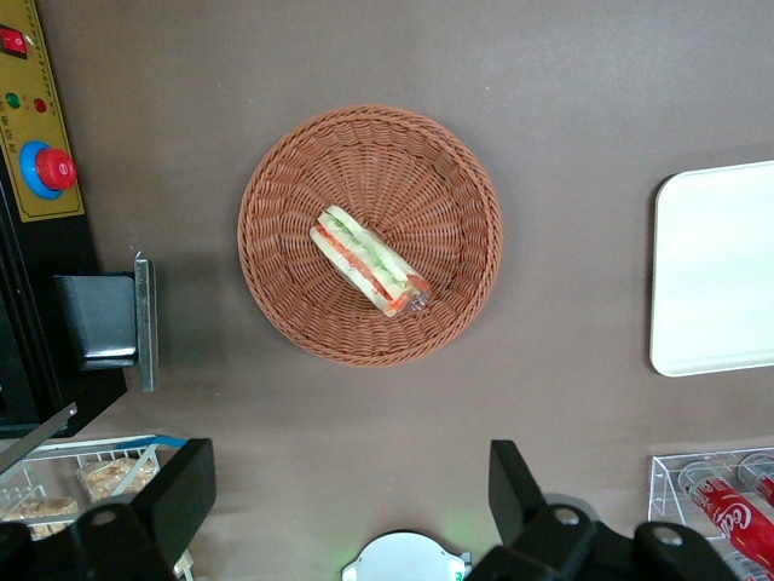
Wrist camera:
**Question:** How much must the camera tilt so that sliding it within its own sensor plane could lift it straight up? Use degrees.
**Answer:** 74 degrees

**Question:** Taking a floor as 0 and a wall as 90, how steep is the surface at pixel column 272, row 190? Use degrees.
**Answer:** 59 degrees

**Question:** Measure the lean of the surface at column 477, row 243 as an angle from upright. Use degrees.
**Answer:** 29 degrees

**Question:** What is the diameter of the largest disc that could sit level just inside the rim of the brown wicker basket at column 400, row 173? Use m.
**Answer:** 0.274 metres

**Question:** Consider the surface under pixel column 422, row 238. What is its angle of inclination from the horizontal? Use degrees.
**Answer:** 4 degrees

